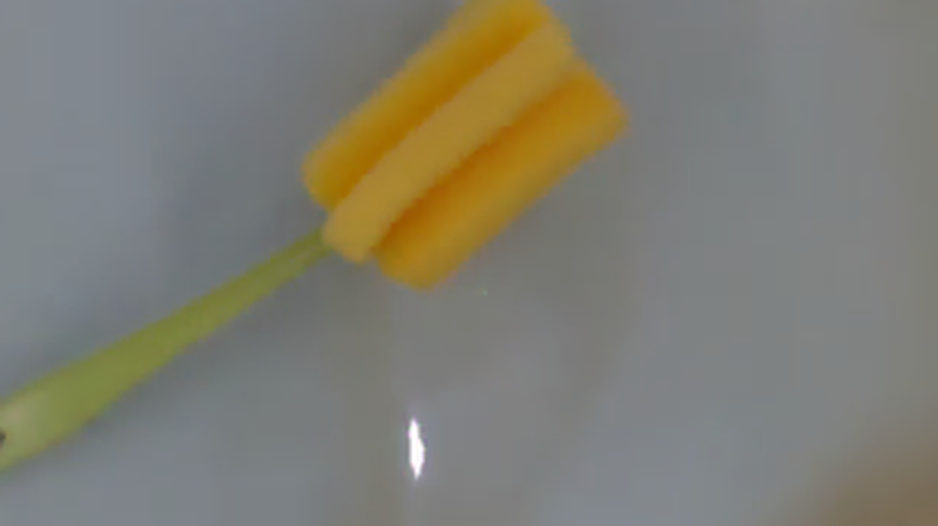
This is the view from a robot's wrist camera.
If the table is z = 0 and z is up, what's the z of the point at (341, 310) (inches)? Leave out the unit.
0.0
